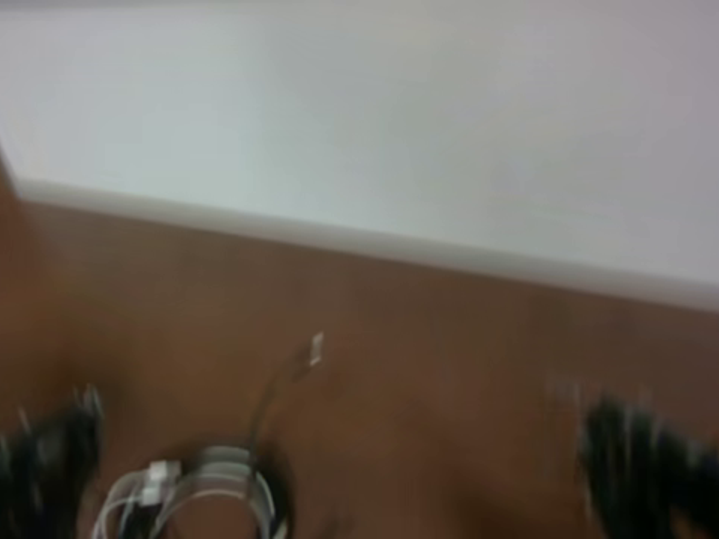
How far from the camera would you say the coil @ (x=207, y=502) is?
Around 16.8 in.
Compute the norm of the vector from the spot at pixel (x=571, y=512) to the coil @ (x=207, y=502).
Around 12.3 in.
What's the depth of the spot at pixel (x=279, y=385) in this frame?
Around 21.1 in.
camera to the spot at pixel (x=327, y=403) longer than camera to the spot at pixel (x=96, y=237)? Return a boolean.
False
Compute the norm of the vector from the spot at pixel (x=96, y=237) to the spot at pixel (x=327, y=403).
Around 21.8 in.
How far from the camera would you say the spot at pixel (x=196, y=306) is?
Around 25.6 in.
